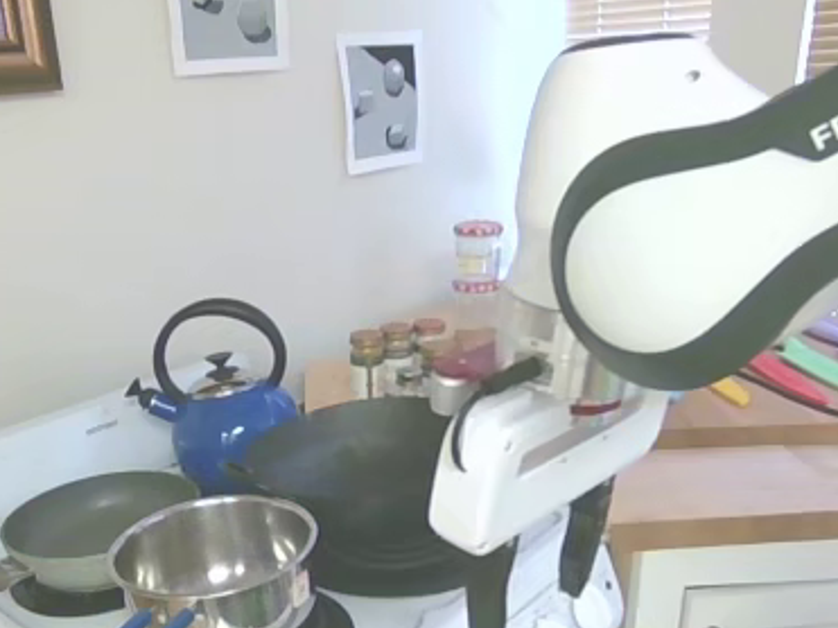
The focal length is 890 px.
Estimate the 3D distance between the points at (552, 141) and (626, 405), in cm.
18.3
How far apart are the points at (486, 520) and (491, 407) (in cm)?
6.1
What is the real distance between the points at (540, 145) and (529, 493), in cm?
18.5
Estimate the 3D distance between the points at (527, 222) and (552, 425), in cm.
11.0
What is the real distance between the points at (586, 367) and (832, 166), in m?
0.187
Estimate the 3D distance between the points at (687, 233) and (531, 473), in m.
0.194
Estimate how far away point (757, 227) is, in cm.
30.8
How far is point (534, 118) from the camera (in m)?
0.451
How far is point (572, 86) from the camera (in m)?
0.426
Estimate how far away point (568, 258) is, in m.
0.358
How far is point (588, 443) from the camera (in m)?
0.523
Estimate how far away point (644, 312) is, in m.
0.336
